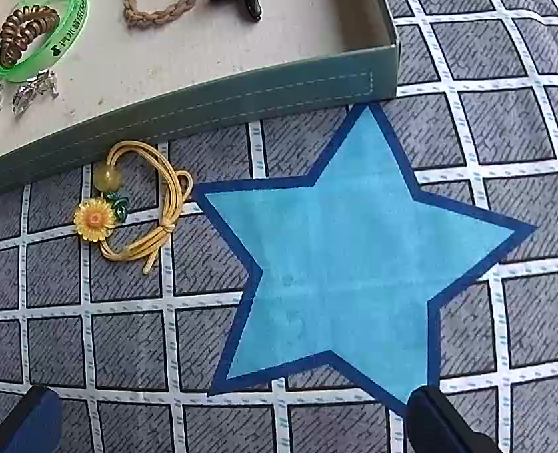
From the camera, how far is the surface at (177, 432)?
5.8 inches
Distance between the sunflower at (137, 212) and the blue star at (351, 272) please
3.7 inches
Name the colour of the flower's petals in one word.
Yellow
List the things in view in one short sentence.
A blue star, a yellow cord bracelet with a flower charm, and a tray holding a green wristband, a brown coiled band, a braided band and other small items lie on a checked cloth.
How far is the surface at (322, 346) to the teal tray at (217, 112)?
3.9 inches
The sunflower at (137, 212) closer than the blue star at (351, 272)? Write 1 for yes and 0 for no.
0
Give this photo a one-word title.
Accessories
